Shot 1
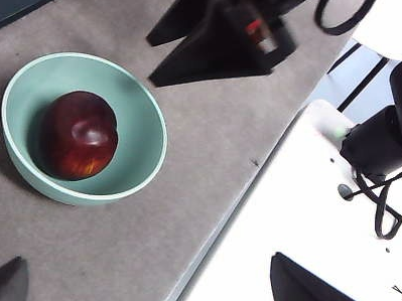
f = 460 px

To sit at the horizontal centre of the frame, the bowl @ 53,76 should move right.
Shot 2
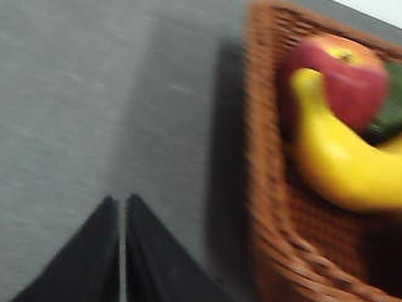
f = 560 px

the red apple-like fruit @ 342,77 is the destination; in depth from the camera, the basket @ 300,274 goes farther
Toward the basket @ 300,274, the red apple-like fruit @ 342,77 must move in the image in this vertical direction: down.
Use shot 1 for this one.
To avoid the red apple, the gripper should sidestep right.
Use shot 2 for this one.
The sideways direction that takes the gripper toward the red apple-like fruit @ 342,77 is right.
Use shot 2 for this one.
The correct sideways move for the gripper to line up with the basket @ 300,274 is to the right.
